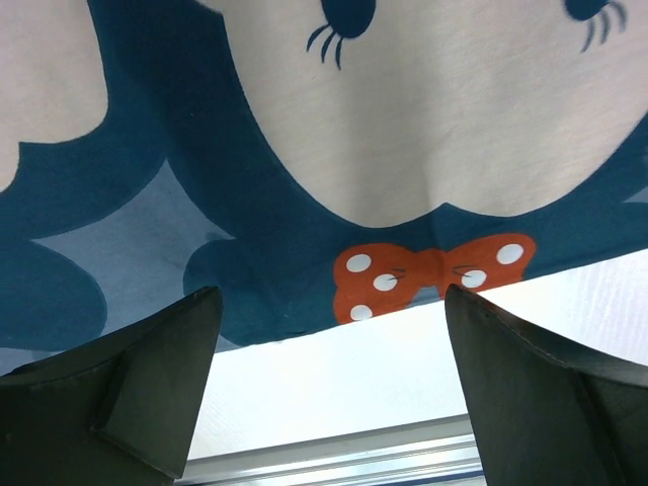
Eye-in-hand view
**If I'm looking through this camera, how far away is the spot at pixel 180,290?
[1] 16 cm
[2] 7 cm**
[1]

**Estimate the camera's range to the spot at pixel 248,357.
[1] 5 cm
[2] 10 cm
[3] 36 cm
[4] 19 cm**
[4]

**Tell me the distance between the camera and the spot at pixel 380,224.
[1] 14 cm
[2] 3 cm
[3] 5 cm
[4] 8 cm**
[1]

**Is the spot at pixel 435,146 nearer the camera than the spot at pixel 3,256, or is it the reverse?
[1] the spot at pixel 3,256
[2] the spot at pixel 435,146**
[2]

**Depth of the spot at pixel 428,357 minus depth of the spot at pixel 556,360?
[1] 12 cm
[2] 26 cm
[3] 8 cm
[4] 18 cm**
[1]

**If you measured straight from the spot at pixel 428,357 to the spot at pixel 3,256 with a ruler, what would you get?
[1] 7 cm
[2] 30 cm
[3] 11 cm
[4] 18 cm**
[4]

